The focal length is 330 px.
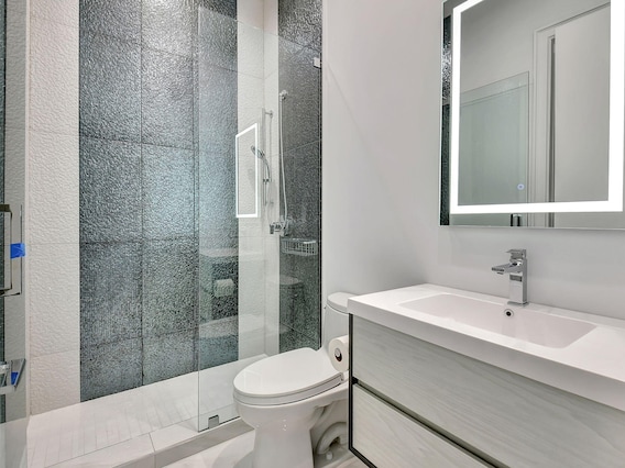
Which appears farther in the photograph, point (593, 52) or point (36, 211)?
point (36, 211)

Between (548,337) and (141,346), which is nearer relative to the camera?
(548,337)

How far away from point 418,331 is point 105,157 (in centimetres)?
192

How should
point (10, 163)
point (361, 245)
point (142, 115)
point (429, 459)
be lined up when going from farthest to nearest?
point (142, 115)
point (361, 245)
point (10, 163)
point (429, 459)

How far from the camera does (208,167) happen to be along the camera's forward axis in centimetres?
178

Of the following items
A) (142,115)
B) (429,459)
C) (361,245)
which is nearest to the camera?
(429,459)

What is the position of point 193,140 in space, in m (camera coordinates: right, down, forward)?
(-0.77, -0.61, 2.16)

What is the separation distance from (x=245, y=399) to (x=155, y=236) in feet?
3.92

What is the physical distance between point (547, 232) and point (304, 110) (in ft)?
4.77

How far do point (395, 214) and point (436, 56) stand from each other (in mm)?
644

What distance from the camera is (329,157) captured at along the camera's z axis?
1.92m

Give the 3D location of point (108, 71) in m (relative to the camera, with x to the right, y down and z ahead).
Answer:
(-1.15, -0.92, 1.88)

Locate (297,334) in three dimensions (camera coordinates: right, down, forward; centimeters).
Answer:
(-9, 60, 199)

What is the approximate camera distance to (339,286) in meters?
1.85

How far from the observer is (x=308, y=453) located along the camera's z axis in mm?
1425

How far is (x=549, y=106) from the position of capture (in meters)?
1.00

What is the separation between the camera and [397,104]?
4.78 ft

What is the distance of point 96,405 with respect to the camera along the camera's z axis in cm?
182

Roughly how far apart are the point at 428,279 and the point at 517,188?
47 cm

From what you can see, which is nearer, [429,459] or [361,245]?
[429,459]

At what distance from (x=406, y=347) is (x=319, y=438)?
39.4 inches

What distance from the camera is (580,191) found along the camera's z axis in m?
0.93

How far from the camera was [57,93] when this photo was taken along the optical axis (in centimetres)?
177
